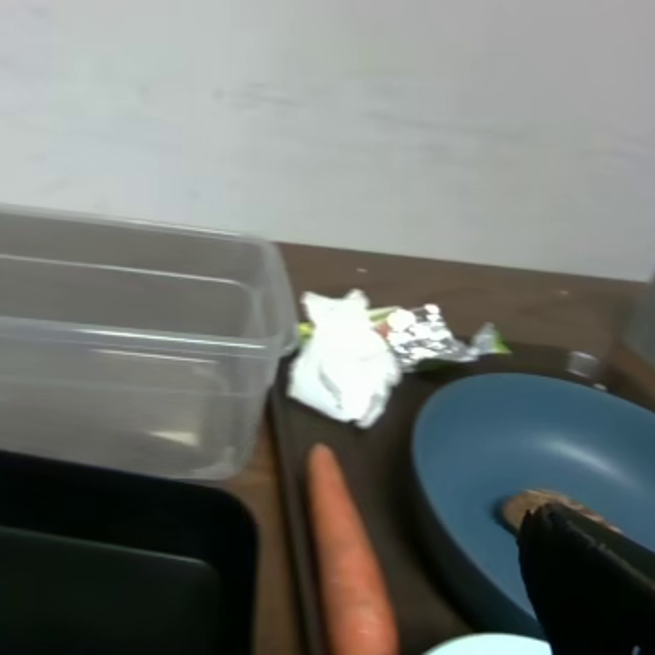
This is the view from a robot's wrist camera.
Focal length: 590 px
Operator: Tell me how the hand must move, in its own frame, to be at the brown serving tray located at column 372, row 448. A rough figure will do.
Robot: 79 mm right; 156 mm down; 226 mm forward
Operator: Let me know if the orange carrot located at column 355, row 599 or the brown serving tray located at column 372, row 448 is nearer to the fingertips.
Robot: The orange carrot
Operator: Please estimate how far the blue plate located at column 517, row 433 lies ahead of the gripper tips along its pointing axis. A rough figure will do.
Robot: Roughly 232 mm
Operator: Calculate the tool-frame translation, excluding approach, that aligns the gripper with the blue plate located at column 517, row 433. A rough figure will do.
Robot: 171 mm right; 149 mm down
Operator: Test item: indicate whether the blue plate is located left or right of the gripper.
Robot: Right
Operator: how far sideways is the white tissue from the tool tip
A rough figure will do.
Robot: 68 mm right
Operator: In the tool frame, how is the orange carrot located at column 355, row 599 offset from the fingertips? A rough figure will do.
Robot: 47 mm right; 136 mm down; 99 mm forward
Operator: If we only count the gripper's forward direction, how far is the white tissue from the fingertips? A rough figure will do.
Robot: Roughly 268 mm
